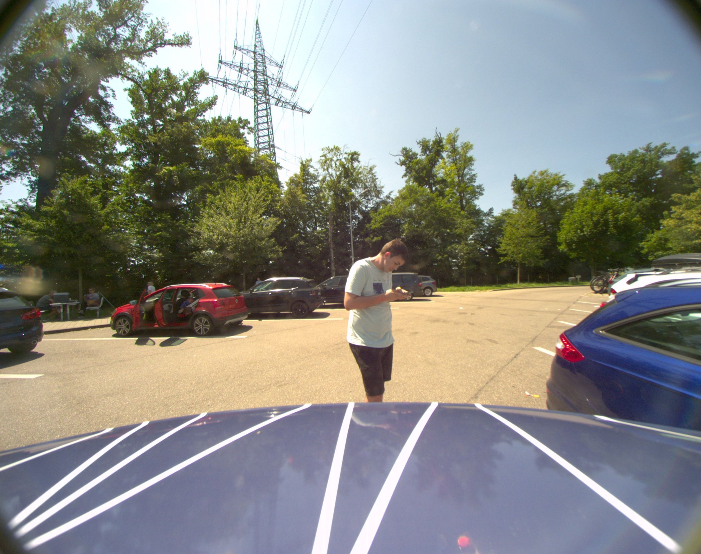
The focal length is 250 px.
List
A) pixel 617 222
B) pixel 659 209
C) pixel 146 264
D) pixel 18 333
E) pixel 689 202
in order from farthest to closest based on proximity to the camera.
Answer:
pixel 659 209
pixel 617 222
pixel 146 264
pixel 689 202
pixel 18 333

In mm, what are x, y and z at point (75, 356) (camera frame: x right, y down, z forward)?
(-6603, 1826, 5875)

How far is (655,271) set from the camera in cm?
773

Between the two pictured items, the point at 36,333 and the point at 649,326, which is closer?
the point at 649,326

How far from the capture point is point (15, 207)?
716 inches

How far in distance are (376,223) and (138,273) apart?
21.4 meters

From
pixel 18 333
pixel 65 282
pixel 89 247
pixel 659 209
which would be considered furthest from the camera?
pixel 659 209

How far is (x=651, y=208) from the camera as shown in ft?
155

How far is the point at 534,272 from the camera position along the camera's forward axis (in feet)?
118

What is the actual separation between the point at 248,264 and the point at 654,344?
1671 centimetres

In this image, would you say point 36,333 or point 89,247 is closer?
point 36,333

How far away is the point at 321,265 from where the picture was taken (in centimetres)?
2486

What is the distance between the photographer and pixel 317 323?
905 cm

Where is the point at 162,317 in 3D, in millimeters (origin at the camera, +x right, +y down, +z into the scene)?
(-4926, 996, 6419)

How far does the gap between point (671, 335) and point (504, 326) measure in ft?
23.2

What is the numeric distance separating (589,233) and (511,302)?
19.1 meters

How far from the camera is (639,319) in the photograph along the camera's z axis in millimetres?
1567

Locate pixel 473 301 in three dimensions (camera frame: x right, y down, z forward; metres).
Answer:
(7.27, 1.27, 14.66)

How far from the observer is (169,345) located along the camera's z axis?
6.59 metres

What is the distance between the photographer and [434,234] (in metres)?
26.7

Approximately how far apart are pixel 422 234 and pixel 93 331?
1051 inches

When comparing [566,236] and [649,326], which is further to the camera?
[566,236]

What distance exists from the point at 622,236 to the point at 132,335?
1479 inches
